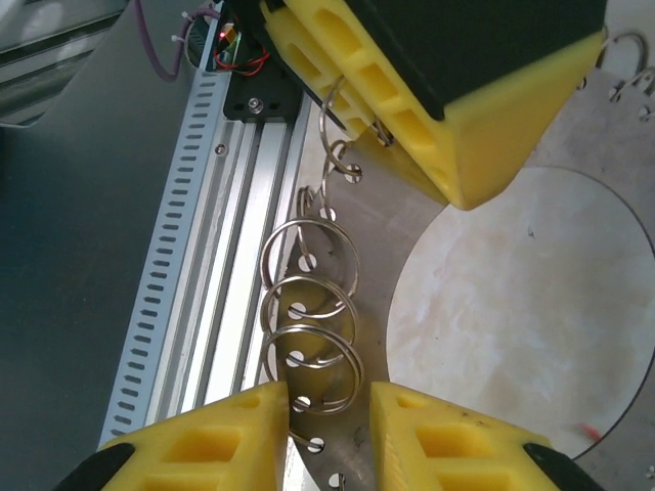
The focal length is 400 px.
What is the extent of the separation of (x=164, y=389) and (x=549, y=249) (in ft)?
0.994

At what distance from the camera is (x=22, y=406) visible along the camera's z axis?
0.359 metres

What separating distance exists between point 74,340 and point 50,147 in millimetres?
216

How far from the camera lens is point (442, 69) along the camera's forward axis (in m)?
0.064

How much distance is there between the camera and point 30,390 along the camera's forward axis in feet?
1.182

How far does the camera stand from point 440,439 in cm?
7.1

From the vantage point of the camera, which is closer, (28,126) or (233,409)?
(233,409)

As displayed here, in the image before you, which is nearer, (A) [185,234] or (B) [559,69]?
(B) [559,69]

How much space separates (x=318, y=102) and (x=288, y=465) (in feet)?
0.829

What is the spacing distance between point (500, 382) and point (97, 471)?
244 millimetres

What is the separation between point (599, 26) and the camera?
2.80 inches

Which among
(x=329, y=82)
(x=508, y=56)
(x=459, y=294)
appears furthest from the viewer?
(x=459, y=294)

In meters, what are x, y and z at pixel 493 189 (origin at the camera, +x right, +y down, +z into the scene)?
(0.040, -0.014, 0.097)

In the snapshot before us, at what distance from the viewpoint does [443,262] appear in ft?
0.911

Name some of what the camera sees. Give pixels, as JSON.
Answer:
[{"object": "flat silvery ring plate", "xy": [393, 235]}, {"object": "split ring", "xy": [329, 404]}]

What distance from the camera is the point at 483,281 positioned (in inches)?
10.49

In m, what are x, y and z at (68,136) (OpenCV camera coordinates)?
(-0.278, -0.121, 0.426)

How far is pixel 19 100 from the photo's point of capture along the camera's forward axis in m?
0.464
